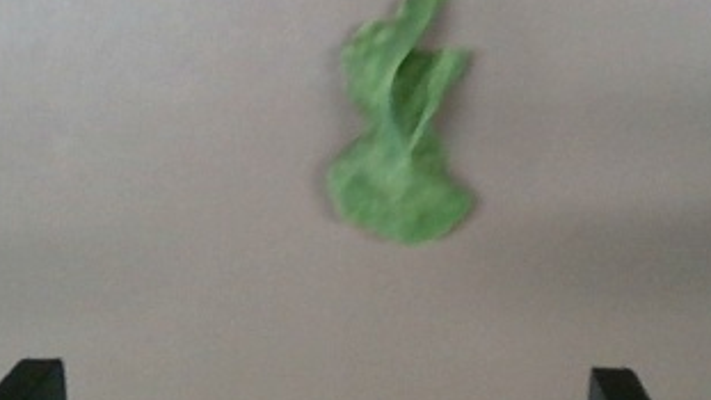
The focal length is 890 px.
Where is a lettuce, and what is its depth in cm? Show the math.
Pixel: (401, 122)
Edges: (397, 6), (400, 241)
Span in pixels = sqrt((400 - 397)^2 + (241 - 6)^2) = 235 px
Real span: about 11.7 cm
Distance = focal length * real span / span in pixels = 890 * 11.7 / 235 = 44.3 cm
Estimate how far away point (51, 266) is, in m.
0.46
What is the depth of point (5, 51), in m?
0.46
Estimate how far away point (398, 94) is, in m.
0.43
